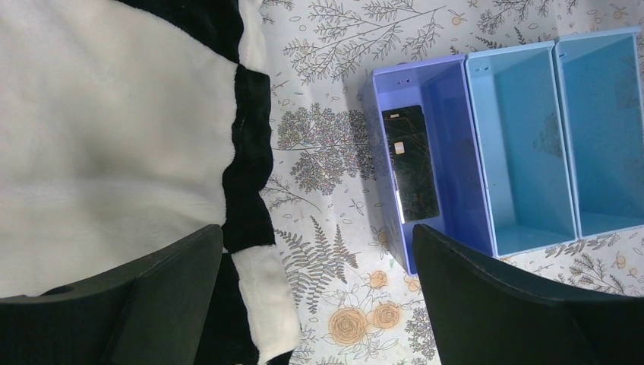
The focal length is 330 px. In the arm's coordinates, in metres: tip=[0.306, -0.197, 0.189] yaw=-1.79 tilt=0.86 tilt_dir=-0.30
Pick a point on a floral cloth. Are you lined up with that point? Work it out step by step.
Floral cloth: pixel (334, 38)
Going straight down, the gripper lands at: (304, 201)
Offset right in the image ~ 0.029 m
Offset up in the image ~ 0.161 m
Image right, in the arm's axes = (cos(yaw), sin(yaw)) = (cos(-1.79), sin(-1.79)) = (-0.217, -0.976)
Image up, in the arm's axes = (-sin(yaw), cos(yaw)) = (0.976, -0.217)
Move = offset right * image right + offset up * image up = 0.029 * (-0.217, -0.976) + 0.161 * (0.976, -0.217) = (0.151, -0.063) m
Goal = tip + move = (0.306, -0.197) + (0.151, -0.063) = (0.457, -0.260) m
Length of the move = sqrt(0.151**2 + (-0.063)**2) = 0.164 m
Lined up (within 0.02 m)? 0.164 >= 0.02, so no
